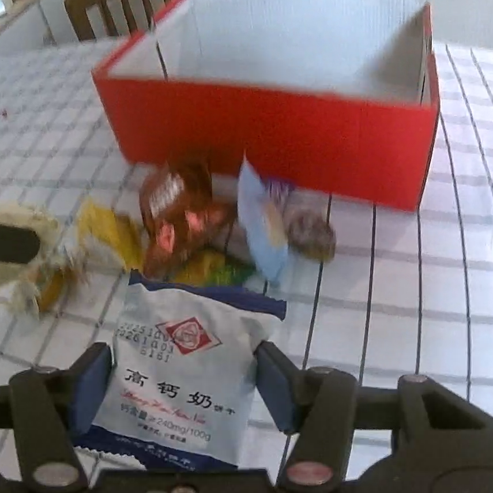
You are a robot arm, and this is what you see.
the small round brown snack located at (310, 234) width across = 4 cm
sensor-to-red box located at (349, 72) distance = 44 cm
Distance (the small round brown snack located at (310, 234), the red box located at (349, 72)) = 27 cm
